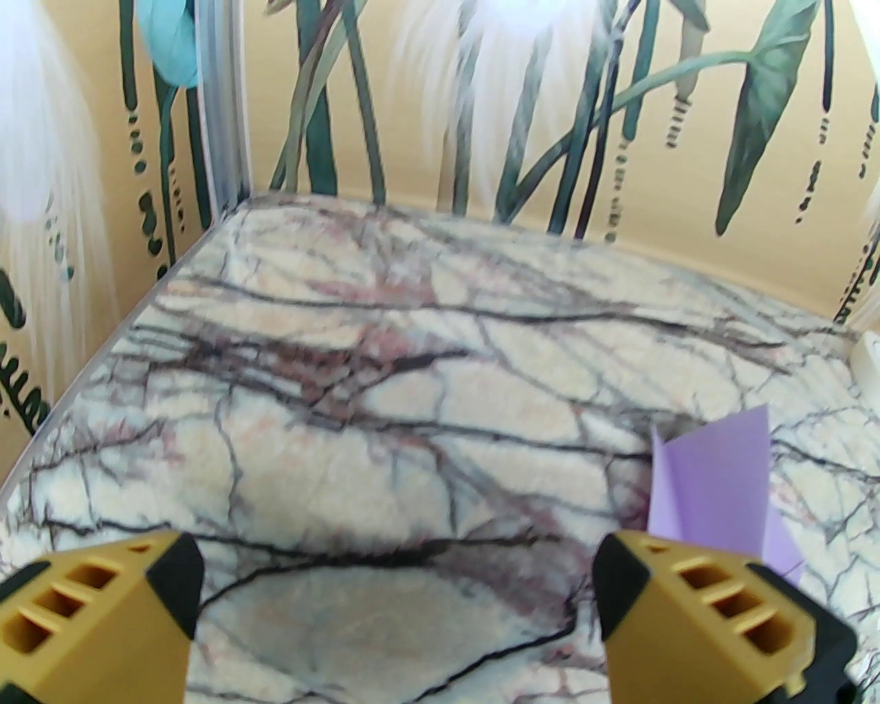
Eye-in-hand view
lateral correction for the pale lavender paper plane:
Right
